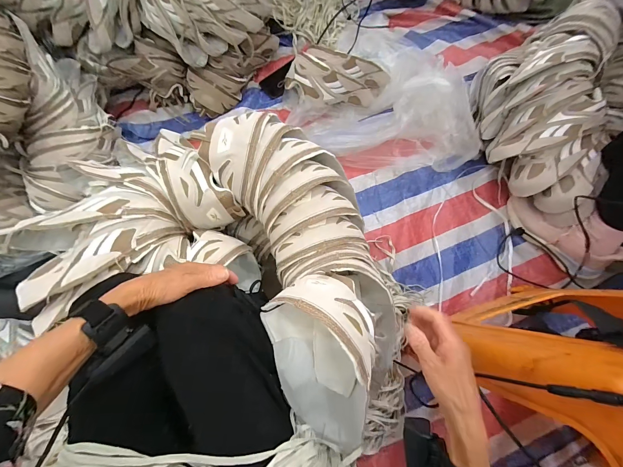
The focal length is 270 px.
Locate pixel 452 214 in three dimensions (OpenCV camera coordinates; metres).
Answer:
(0.383, -0.052, 0.741)

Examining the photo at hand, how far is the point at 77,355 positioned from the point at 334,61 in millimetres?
782

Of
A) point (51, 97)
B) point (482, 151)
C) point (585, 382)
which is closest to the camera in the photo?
point (585, 382)

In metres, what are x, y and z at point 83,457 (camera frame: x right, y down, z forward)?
(-0.251, 0.247, 0.300)

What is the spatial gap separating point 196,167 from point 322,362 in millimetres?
381

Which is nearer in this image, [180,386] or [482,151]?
[180,386]

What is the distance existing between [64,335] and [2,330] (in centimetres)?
43.9

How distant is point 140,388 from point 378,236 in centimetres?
58.4

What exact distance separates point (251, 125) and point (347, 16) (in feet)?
2.27

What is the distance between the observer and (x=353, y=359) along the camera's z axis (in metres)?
0.32

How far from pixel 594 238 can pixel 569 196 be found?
0.367 ft

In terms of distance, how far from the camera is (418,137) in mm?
772

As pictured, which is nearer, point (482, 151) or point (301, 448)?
point (301, 448)

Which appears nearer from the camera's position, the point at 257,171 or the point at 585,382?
the point at 585,382

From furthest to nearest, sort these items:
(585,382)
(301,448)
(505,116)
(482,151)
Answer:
(482,151) → (505,116) → (301,448) → (585,382)

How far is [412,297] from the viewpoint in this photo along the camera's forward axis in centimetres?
66.8

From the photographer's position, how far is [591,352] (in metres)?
0.29

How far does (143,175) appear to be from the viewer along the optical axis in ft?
1.48

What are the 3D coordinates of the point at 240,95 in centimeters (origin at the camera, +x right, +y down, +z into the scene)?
(-21.2, -41.3, 81.4)

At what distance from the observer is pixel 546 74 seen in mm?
593

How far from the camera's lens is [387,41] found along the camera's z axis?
2.776 feet

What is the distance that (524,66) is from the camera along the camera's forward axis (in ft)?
2.05

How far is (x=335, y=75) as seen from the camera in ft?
2.33
